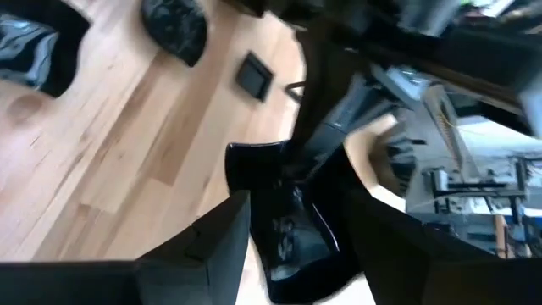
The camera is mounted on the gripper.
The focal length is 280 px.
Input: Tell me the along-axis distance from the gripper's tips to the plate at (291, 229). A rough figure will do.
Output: 0.05 m
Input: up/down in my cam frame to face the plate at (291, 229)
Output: down
